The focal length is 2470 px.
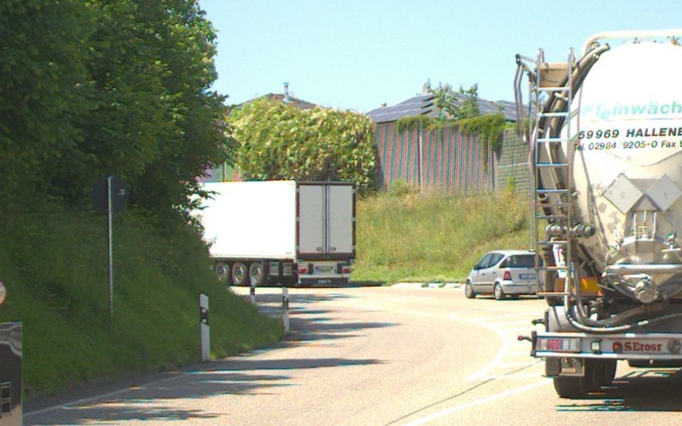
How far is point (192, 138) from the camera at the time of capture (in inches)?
1900

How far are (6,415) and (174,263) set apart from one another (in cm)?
3485

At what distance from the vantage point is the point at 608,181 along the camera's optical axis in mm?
24624

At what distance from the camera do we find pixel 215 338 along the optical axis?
138ft

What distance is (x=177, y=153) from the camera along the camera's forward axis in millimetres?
47826

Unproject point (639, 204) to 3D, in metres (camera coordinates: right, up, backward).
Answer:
(2.96, 0.08, -24.41)

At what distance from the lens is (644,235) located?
24.5 metres

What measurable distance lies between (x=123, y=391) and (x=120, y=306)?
28.8 feet

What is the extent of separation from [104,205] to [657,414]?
22052 mm

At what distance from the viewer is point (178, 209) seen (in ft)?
168

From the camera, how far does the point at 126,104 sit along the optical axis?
45261 mm

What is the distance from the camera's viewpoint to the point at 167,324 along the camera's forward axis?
3995 cm

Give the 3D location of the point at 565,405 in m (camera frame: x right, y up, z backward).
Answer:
(2.40, -2.05, -26.37)

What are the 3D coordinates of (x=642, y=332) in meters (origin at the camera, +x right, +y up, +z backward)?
(2.99, -1.17, -24.36)

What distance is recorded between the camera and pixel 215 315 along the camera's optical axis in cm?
4430
